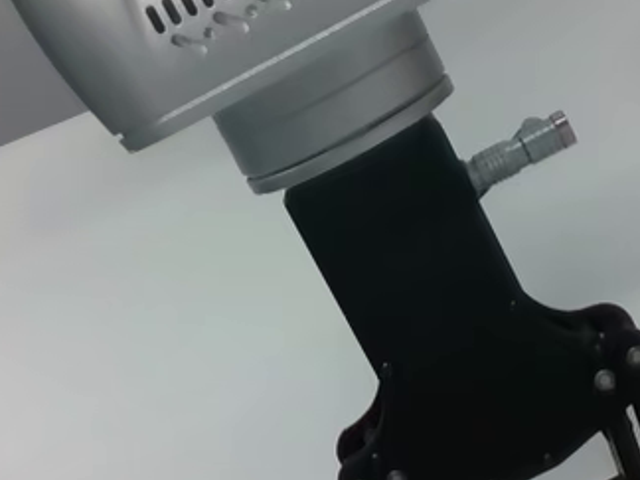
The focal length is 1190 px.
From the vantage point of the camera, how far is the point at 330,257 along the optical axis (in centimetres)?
25.8

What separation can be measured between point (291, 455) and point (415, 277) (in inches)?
7.45

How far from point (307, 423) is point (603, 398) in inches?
7.41

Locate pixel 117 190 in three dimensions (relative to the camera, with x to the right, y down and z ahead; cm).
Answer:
(-10.2, -2.5, 60.9)

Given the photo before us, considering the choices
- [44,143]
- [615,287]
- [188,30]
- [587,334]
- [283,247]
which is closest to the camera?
[188,30]

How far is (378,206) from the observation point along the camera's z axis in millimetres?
251

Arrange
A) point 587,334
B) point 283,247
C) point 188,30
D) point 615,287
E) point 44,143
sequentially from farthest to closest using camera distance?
point 44,143 > point 283,247 > point 615,287 > point 587,334 > point 188,30

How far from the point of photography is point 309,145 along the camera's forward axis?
0.24 meters

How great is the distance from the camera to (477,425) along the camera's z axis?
26.9 cm

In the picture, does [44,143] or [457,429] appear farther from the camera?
[44,143]

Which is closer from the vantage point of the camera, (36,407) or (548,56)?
(36,407)

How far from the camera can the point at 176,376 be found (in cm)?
48.4

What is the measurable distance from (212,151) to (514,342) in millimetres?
366

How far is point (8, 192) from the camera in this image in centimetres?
64.0

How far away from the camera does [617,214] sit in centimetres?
47.7

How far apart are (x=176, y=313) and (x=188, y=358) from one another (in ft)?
0.10

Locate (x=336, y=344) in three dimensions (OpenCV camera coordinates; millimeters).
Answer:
(7, 41, 469)

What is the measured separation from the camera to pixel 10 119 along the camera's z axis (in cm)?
85.2

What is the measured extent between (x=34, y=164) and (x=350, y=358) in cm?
26.8

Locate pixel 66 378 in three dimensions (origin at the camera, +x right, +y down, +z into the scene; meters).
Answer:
(-0.106, 0.058, 0.505)

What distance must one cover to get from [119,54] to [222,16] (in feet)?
0.06

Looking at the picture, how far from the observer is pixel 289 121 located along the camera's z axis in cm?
23.9
